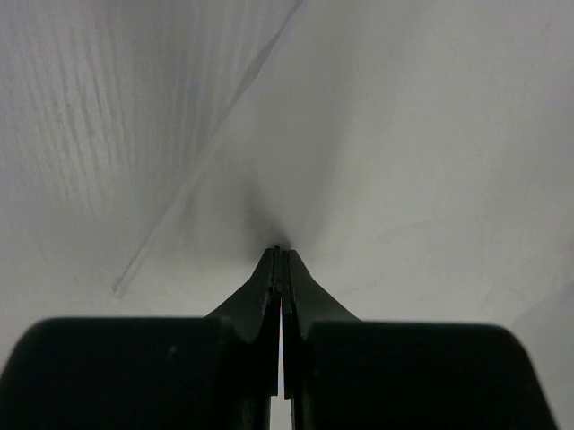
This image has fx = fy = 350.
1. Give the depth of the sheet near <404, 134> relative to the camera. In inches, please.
5.1 in
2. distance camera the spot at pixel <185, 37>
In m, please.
0.103 m
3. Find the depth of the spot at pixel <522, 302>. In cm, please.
19.9 cm
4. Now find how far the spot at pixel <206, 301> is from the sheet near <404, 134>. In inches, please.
4.4 in
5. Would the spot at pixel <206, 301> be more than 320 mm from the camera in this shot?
no
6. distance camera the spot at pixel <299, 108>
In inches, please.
4.7 in
